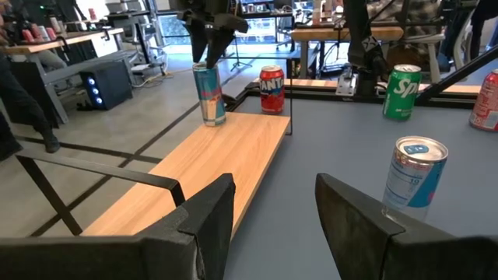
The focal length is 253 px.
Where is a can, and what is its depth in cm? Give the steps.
Pixel: (209, 93)
Endpoints: (203, 61), (217, 126)
Span in the image = √((217 - 203)² + (126 - 61)²) = 66 px
Physical span ≈ 14.5 cm
Distance from the camera = focal length × physical span / span in the image = 253 × 14.5 / 66 = 55.6 cm
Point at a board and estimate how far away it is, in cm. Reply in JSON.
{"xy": [211, 164], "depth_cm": 46.1}
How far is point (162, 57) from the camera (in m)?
4.502
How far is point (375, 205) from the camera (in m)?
0.074
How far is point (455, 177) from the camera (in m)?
0.433
